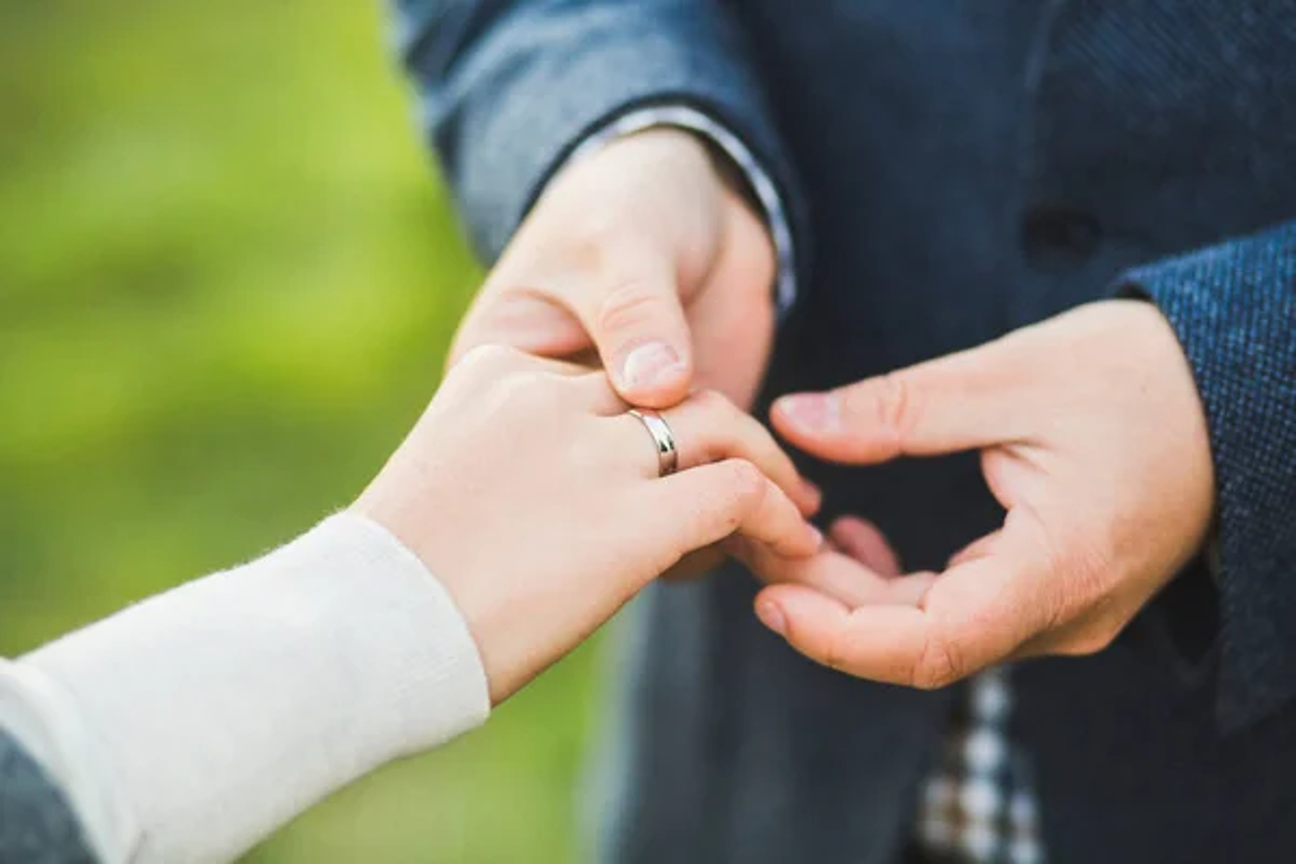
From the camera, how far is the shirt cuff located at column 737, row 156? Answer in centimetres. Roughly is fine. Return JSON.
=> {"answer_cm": 58}
